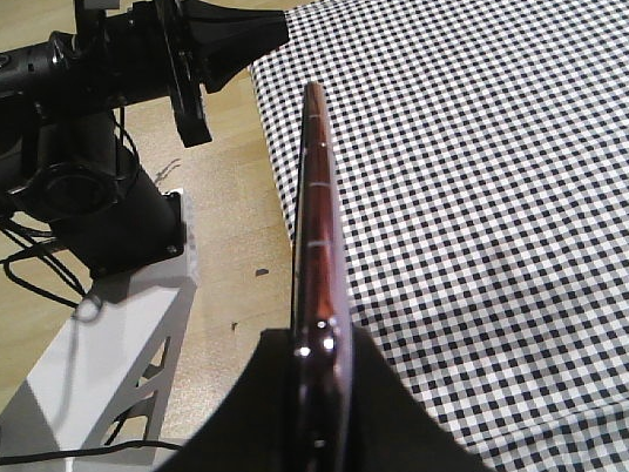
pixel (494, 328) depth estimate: 72.1 centimeters
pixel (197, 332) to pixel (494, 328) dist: 90.4 centimeters
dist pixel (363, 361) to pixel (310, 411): 1.3 centimeters
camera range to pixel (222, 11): 42.2 centimeters
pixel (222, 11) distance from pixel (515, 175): 55.2 centimeters
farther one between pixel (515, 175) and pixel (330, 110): pixel (330, 110)
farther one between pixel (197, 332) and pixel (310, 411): pixel (197, 332)
